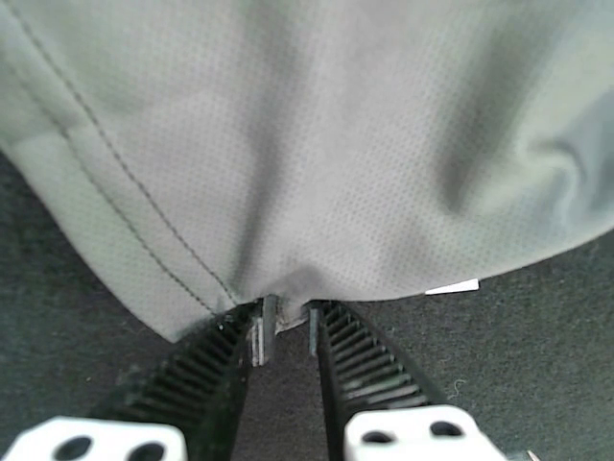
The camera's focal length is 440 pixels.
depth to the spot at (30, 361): 14 cm.
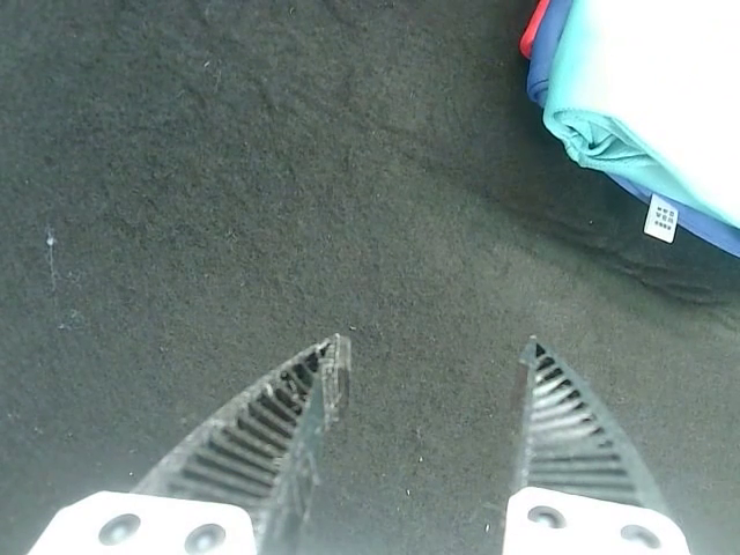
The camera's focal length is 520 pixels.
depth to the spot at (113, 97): 22 cm.
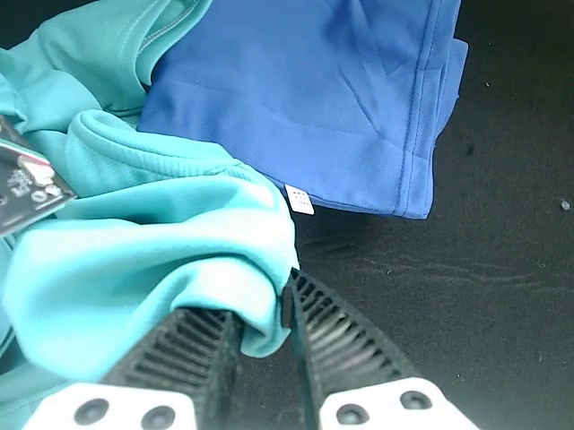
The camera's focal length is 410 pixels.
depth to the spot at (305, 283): 12 cm.
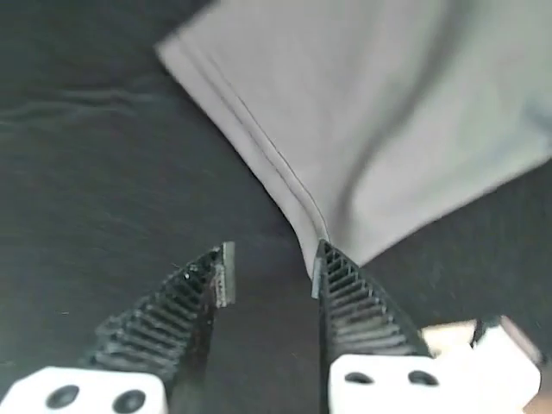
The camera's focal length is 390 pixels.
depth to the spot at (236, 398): 27 cm.
